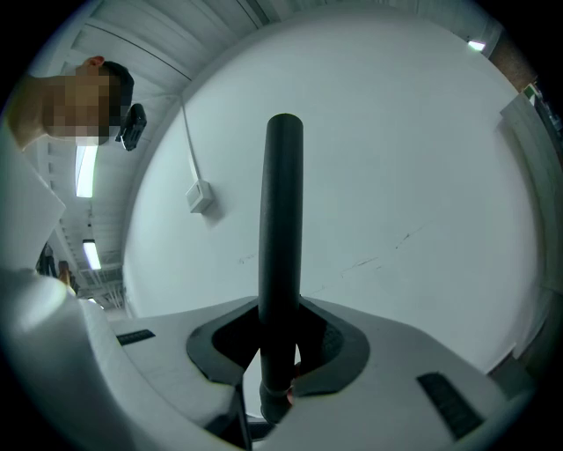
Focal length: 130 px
Which lies at the greater depth: the point at x=159, y=227 or the point at x=212, y=176? The point at x=159, y=227 is the farther one.
What depth does the camera see the point at x=193, y=277 at, in millimetres? It's about 467 millimeters away.
How do the point at x=339, y=172 and the point at x=214, y=216 compare, which is closer to the camera? The point at x=339, y=172, by the look of it.
In this picture, how far from the camera is the point at x=310, y=265, in millimetres? About 296 millimeters.
Please tell me the depth of the point at x=310, y=109 as seen from the camera. [millimetres] Close to 292 millimeters.
